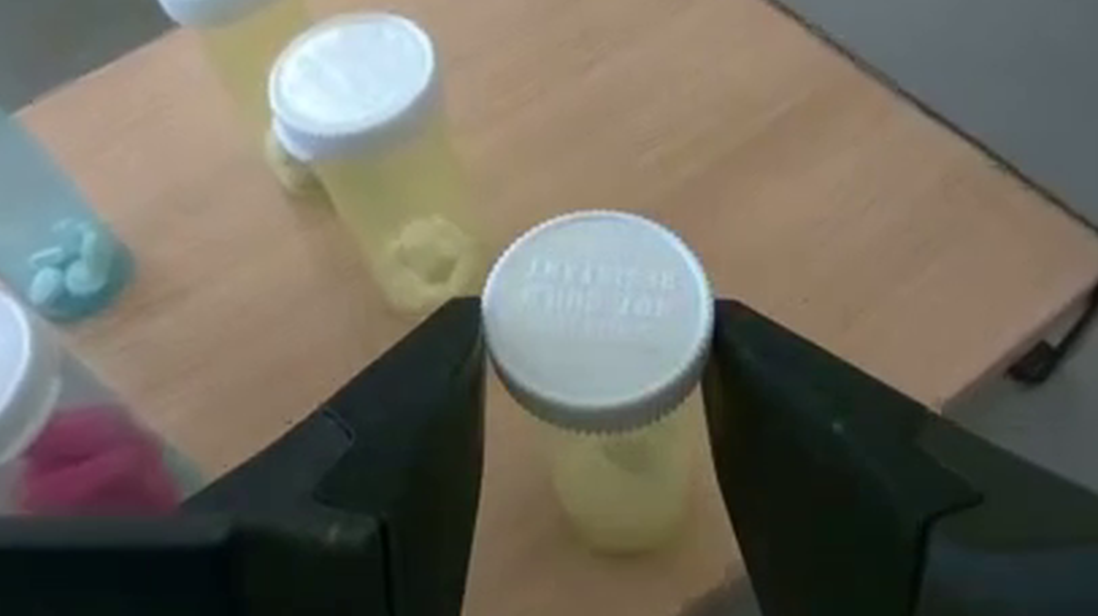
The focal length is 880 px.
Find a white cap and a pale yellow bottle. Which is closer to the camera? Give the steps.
White cap: pixel (596, 287), depth ≈ 9.8 cm
Pale yellow bottle: pixel (355, 79), depth ≈ 13.4 cm
Comparison: 9.8 < 13.4
Closer to the camera: white cap
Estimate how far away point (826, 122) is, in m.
0.195
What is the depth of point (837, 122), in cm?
19.5
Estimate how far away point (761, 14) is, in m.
0.218
